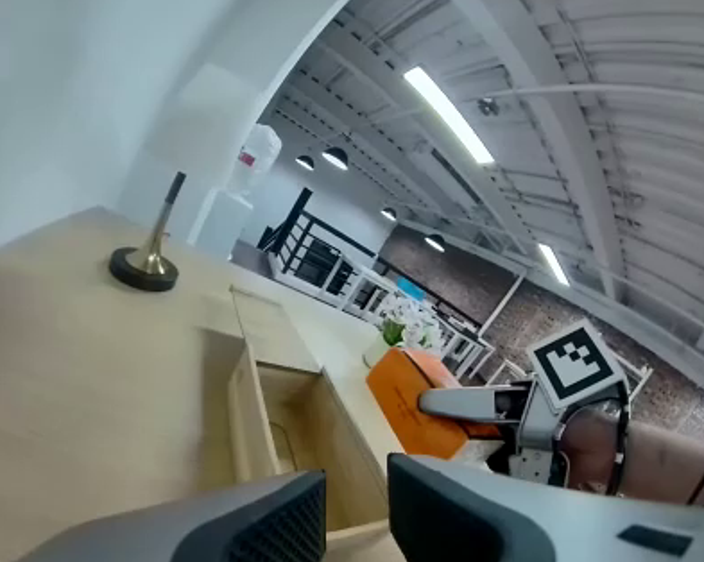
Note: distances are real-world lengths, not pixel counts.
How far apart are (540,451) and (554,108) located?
2.412 m

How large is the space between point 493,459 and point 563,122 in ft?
8.230

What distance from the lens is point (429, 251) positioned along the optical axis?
518.6cm

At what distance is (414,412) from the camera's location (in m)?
0.254

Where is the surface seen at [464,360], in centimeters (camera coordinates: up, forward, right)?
(-120.5, 386.5, 176.4)

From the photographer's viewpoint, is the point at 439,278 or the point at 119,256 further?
the point at 439,278

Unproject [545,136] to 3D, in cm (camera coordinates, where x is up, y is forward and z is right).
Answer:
(147.1, 219.3, 182.8)

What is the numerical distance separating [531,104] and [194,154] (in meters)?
2.369

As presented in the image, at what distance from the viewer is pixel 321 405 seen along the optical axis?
0.320 m

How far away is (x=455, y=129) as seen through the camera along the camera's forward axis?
218.7 centimetres

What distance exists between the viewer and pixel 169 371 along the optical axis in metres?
0.291

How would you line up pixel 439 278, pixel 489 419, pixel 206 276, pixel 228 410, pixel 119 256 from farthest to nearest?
pixel 439 278
pixel 206 276
pixel 119 256
pixel 228 410
pixel 489 419

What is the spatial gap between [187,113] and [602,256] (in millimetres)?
4042

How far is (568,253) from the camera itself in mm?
3447

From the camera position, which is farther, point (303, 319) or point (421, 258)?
point (421, 258)

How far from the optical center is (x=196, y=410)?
0.861 feet

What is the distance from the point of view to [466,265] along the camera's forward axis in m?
4.932

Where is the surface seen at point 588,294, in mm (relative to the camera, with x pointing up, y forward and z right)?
(-69, 3512, 3784)

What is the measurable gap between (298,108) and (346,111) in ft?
3.836

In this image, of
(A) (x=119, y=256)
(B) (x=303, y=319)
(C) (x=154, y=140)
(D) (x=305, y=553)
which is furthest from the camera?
(B) (x=303, y=319)

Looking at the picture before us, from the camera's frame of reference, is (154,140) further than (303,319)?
No

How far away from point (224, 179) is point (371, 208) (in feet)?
16.683

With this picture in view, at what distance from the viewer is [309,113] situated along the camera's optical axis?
4.881 meters
